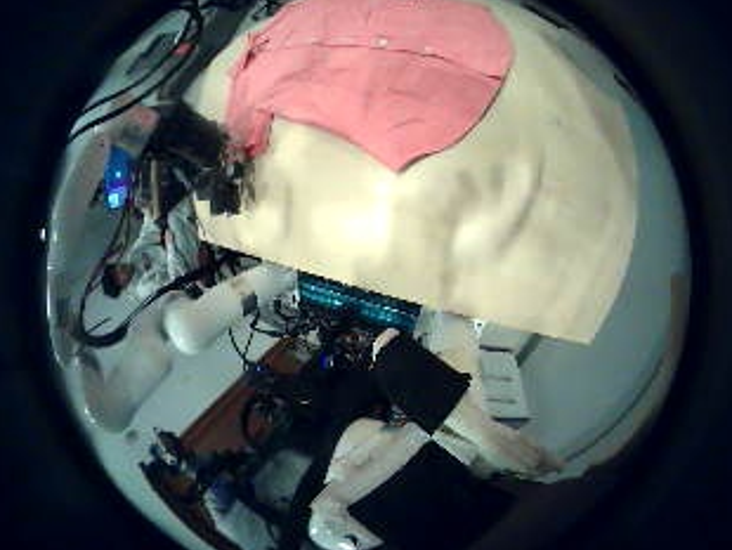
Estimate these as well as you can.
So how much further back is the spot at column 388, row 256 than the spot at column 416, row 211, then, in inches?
Something like 1.8 inches.
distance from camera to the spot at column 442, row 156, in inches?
The depth is 8.1 inches.
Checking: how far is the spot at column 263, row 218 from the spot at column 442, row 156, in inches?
Best guess: 15.0 inches.
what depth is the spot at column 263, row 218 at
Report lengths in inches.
Approximately 14.4 inches.
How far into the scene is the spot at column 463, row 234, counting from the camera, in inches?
I'd estimate 9.4 inches.
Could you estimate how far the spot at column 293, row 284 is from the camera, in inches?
Estimated at 18.1 inches.
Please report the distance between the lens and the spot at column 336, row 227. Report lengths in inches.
About 12.2 inches.
